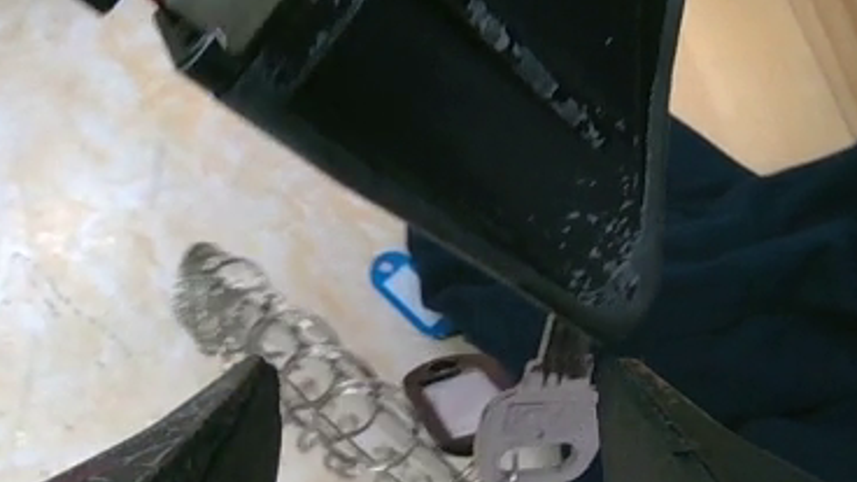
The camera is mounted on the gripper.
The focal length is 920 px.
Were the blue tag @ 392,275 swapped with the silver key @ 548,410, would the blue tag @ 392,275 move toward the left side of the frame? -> No.
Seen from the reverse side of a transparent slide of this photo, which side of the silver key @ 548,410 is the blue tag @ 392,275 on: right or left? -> Right.
